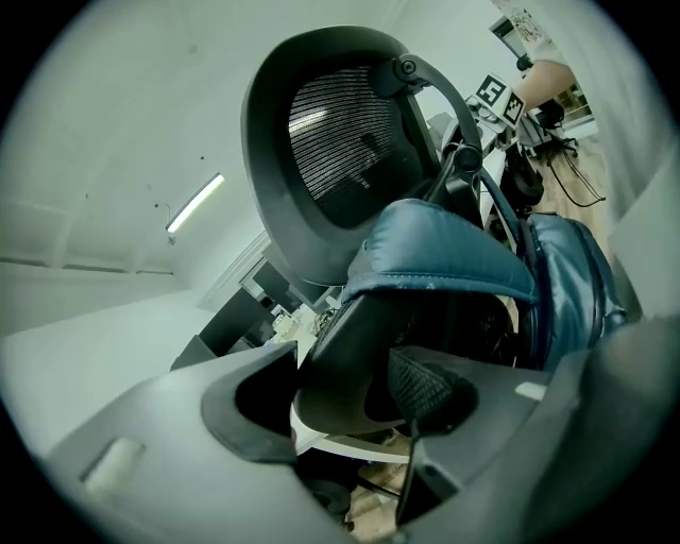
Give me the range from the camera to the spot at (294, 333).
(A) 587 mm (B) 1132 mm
A
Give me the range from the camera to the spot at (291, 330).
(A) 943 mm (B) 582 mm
B
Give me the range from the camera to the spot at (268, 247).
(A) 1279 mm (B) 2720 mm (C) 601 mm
C
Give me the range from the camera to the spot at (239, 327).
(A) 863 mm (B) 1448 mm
A
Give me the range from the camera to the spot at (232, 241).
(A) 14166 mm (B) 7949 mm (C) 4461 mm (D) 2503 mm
D
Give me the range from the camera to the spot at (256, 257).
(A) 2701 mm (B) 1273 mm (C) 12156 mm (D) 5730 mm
A
